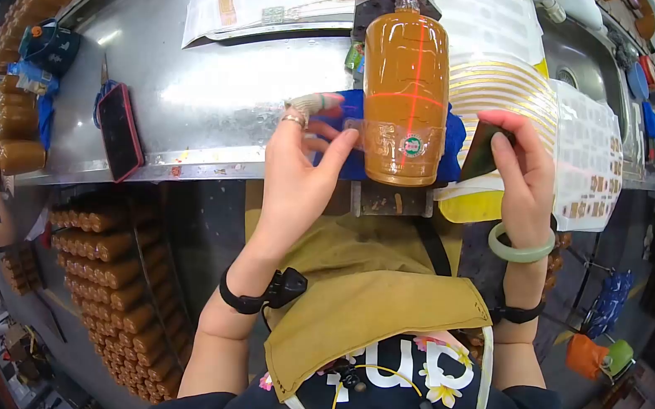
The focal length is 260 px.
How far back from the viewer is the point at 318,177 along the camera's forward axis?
22.3cm

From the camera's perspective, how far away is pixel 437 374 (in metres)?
0.175

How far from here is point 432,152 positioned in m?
0.222

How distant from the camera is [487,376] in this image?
142 millimetres

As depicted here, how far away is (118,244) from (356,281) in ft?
3.166

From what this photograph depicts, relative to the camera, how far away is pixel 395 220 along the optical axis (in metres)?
0.448

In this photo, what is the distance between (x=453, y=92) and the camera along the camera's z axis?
289 mm

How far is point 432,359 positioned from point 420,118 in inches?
8.58

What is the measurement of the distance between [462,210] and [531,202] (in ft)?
0.527

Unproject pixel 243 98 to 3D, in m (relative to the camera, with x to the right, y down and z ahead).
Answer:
(-0.118, -0.147, 0.323)

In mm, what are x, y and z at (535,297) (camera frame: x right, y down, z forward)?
(236, 111, 207)

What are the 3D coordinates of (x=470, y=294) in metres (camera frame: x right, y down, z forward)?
(0.132, 0.085, 0.202)

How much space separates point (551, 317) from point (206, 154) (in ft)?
6.755

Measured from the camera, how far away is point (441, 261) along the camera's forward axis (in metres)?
0.403

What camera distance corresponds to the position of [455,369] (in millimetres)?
178

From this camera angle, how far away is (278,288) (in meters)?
0.303
